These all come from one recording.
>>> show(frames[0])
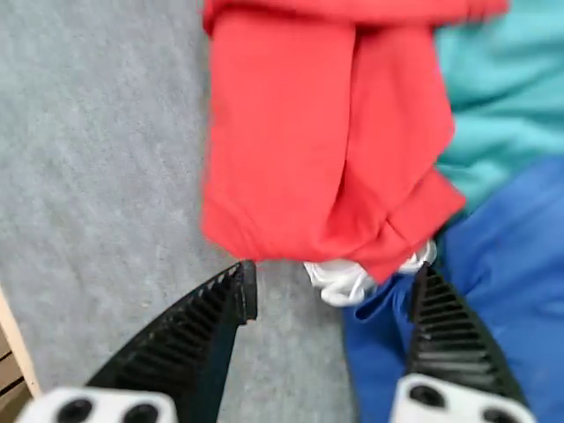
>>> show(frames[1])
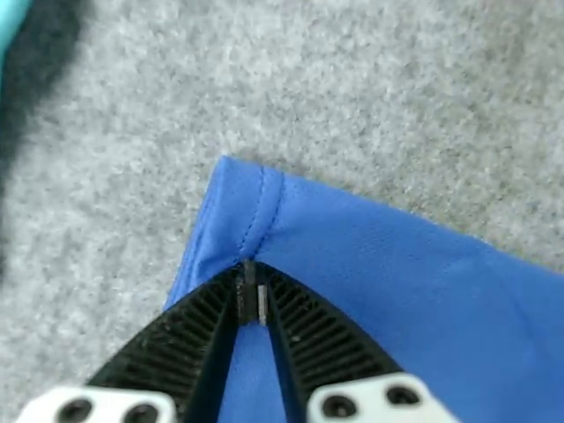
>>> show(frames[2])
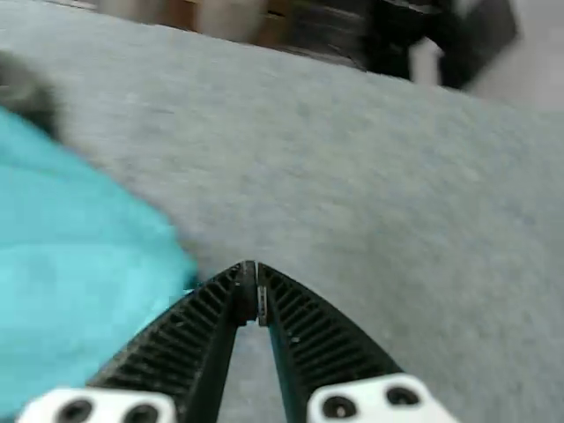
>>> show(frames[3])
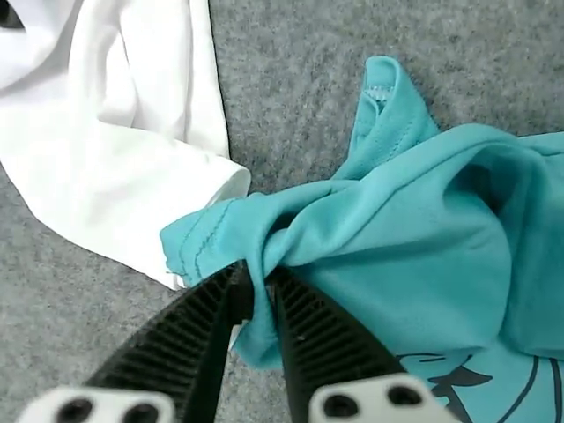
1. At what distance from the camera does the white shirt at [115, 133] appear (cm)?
about 16.7 cm
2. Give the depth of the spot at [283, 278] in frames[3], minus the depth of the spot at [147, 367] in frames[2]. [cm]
3.6 cm
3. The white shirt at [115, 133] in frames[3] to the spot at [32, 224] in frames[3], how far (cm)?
about 8.4 cm
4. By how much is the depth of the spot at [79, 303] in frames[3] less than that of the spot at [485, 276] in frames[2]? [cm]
15.5 cm
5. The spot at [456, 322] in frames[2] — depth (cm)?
about 34.3 cm
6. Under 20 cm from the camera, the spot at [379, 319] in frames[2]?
no
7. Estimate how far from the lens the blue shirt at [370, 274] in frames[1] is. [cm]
about 12.2 cm
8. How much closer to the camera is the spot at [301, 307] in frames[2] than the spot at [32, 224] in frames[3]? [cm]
10.7 cm
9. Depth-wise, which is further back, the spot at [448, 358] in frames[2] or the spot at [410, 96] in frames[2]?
the spot at [410, 96] in frames[2]
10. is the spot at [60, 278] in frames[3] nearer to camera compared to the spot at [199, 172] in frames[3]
no
